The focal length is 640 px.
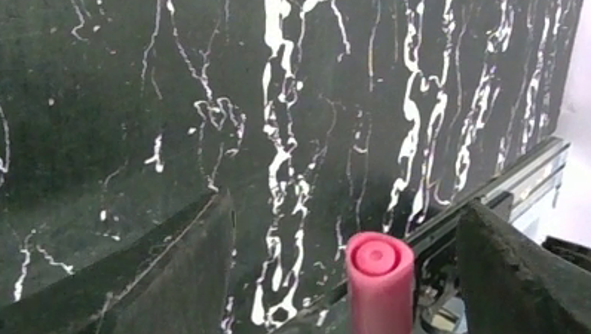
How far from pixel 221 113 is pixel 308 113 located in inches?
2.55

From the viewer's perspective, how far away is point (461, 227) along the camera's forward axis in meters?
0.14

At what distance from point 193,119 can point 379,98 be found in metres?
0.15

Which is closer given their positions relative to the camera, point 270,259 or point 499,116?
point 270,259

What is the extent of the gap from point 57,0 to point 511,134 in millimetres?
500

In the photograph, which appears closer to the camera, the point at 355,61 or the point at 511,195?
the point at 355,61

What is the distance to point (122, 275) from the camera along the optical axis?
0.325ft

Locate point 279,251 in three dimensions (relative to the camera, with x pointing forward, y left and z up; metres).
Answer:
(0.359, 0.008, -0.046)

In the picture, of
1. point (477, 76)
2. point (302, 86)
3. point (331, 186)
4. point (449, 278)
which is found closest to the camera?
point (302, 86)

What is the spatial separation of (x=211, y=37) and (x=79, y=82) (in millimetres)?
62

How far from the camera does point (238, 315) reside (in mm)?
346

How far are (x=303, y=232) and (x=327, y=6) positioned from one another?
12.9 cm

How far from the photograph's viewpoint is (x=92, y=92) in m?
0.23

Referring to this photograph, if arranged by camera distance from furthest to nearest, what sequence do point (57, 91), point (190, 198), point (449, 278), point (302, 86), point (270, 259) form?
point (449, 278)
point (270, 259)
point (302, 86)
point (190, 198)
point (57, 91)

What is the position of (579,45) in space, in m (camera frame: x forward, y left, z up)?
(0.750, -0.348, 0.148)

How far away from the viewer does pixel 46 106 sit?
0.22 meters

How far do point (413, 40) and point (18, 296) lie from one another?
0.898 feet

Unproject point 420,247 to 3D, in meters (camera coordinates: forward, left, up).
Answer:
(0.513, -0.101, -0.064)

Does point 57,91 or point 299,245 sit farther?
point 299,245

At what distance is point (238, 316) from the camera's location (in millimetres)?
347

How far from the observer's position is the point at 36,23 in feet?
0.69

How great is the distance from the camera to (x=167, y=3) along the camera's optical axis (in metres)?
0.25

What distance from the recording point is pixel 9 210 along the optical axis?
0.732 feet
